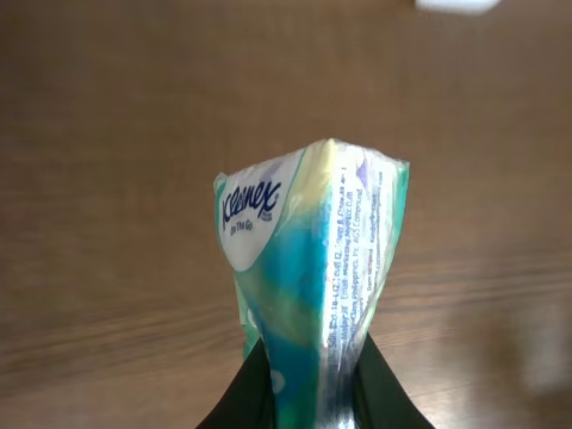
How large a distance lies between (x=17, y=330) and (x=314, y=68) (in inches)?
11.08

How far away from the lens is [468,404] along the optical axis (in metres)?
0.312

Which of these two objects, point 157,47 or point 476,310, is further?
point 476,310

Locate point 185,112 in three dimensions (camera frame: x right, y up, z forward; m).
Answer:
(-0.074, 0.076, 0.295)

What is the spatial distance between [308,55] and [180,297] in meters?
0.213

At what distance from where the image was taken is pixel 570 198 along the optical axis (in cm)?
34.9

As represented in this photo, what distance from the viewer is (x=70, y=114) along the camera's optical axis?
281 mm

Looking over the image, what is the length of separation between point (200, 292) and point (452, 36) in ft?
1.024

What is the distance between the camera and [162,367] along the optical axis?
0.904 feet

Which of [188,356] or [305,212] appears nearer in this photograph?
[305,212]

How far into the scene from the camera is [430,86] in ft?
1.095

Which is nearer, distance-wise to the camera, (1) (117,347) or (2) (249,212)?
(2) (249,212)

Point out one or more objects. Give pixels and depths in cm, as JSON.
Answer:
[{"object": "pack", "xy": [312, 257], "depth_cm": 6.9}]

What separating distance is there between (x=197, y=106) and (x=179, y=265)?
11.8 centimetres

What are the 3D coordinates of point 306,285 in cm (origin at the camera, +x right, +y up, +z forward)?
(0.4, -1.3, 7.0)

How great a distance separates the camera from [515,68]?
13.86 inches

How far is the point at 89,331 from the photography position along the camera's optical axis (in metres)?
0.270

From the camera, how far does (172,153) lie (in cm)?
29.1
